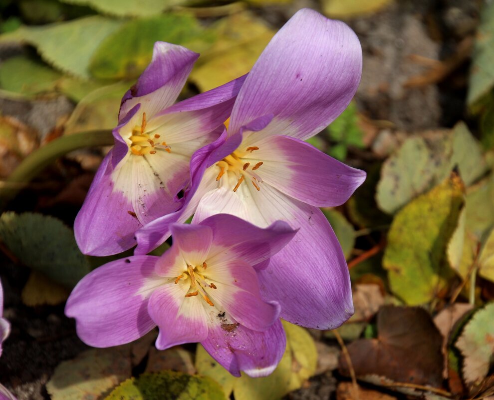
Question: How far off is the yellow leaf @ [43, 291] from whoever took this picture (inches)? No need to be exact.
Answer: 11 inches

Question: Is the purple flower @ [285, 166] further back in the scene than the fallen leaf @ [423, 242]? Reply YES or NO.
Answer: NO

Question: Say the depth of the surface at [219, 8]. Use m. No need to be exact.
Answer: 0.38 meters

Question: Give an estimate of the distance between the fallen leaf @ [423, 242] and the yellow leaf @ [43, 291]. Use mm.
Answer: 134 millimeters

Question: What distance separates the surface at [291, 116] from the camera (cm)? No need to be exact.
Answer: 23 centimeters

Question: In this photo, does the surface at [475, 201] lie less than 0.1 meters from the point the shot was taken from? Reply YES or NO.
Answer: NO

